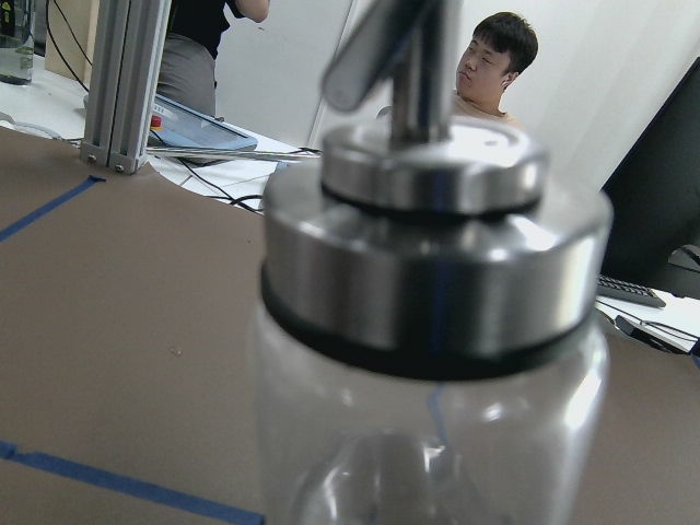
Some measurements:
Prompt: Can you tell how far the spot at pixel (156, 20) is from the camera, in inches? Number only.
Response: 20.4

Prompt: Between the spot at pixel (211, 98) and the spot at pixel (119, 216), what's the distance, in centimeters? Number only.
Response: 101.7

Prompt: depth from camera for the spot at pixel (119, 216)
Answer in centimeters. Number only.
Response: 52.1

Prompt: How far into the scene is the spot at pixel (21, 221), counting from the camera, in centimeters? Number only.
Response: 45.6

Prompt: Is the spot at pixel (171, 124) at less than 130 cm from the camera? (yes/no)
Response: yes

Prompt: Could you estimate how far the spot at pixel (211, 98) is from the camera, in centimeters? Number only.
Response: 143.7

